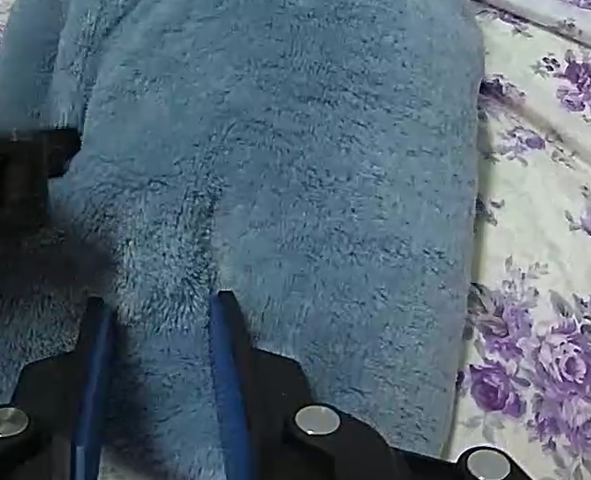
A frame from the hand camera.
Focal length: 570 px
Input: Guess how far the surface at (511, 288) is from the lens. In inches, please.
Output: 7.6 inches
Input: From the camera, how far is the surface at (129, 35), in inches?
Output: 6.1 inches
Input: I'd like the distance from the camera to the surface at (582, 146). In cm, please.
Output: 24.9 centimetres
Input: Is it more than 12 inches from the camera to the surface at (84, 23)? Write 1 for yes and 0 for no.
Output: 0
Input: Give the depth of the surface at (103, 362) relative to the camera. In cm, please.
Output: 9.2 centimetres
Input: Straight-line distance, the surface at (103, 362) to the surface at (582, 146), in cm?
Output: 24.1 centimetres
